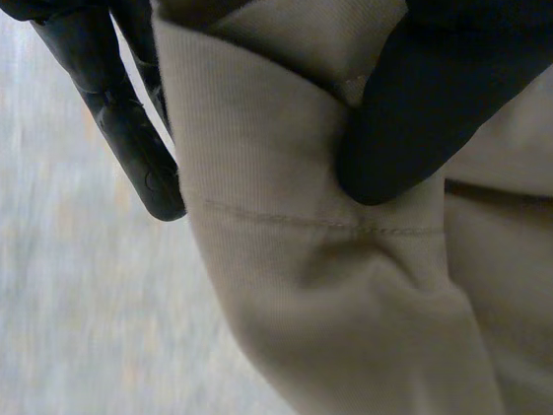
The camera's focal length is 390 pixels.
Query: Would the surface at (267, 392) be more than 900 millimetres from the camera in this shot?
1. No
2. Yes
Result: 1. No
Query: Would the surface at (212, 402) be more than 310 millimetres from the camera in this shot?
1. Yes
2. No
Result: 1. Yes
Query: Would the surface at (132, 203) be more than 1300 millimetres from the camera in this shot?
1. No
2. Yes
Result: 1. No
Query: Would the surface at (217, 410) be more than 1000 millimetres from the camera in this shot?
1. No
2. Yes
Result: 1. No
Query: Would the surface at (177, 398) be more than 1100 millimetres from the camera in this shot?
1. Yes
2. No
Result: 2. No
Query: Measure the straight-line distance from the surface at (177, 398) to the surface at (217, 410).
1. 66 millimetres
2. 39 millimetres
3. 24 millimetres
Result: 1. 66 millimetres
